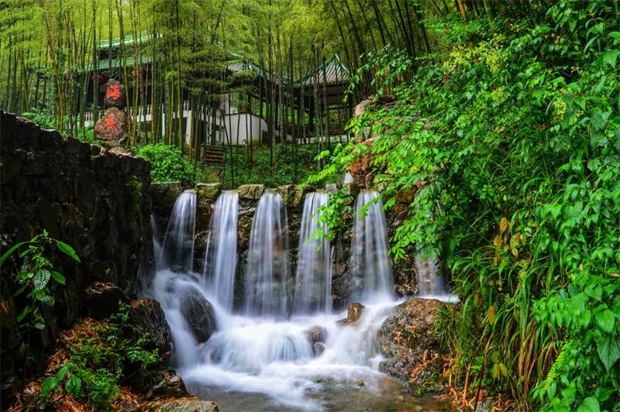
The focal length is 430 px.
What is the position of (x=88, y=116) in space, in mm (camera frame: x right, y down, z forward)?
(-9264, -3748, 18000)

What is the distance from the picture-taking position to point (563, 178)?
9.41ft

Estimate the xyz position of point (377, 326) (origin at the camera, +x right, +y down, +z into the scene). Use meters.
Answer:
(0.86, 1.52, 5.43)

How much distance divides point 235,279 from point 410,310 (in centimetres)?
374

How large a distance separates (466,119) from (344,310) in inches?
192

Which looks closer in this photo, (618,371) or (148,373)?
(618,371)

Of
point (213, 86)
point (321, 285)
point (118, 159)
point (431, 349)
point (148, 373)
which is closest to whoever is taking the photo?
point (148, 373)

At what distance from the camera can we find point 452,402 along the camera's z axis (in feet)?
12.2

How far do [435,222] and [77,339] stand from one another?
3.04 m

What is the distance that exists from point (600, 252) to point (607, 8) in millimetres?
1398

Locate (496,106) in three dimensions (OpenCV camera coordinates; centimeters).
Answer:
(132, -70, 304)

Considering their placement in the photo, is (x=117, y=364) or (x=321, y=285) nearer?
(x=117, y=364)

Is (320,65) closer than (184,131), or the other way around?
(184,131)

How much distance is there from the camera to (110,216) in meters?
4.89

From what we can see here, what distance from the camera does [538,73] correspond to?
278 centimetres

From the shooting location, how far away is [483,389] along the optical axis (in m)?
3.40

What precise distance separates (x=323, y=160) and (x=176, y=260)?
7.08 metres

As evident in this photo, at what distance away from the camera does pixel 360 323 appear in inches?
227

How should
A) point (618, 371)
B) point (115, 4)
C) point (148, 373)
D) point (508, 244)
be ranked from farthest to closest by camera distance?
point (115, 4) > point (148, 373) > point (508, 244) > point (618, 371)

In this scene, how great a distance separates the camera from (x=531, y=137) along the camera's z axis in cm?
284

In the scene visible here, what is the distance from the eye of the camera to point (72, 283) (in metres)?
3.78

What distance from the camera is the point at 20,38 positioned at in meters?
10.4

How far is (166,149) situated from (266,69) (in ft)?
30.8
